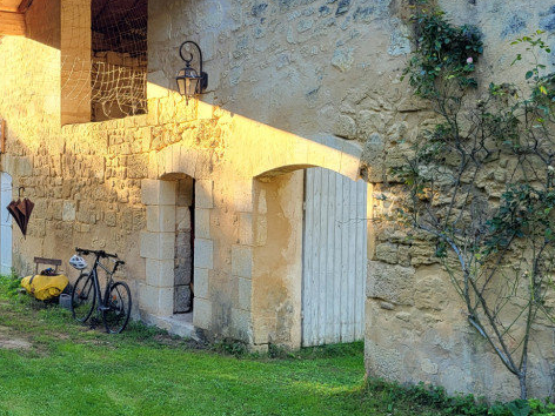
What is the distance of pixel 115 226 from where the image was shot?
8.52 metres

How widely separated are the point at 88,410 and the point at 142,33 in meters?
7.35

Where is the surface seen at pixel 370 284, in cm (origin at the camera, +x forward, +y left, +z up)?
(545, -65, -55)

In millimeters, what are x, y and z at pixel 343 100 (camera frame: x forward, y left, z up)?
(5675, -475, 791)

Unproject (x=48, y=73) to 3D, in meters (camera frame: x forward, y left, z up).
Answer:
(9.63, 3.01, 1.78)

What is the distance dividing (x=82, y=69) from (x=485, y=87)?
597 centimetres

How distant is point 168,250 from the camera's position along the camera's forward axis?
310 inches

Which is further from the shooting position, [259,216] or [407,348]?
[259,216]

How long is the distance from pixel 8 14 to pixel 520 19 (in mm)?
7717

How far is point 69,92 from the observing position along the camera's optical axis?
9.41m

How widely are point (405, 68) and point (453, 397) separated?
85.4 inches

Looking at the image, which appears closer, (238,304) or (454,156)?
(454,156)

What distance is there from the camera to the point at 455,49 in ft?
16.0

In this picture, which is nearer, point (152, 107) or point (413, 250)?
point (413, 250)

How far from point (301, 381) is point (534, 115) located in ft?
8.76

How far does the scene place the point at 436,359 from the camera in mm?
5057

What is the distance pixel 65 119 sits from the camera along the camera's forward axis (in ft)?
30.8

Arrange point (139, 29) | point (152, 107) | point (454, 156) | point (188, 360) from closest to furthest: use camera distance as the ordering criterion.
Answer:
point (454, 156) → point (188, 360) → point (152, 107) → point (139, 29)

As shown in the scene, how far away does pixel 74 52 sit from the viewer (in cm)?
931

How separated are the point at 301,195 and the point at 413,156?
203 cm

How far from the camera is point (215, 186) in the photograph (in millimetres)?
7084

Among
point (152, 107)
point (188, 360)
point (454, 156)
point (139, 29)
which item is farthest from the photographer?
point (139, 29)

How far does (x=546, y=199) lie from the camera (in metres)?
4.45
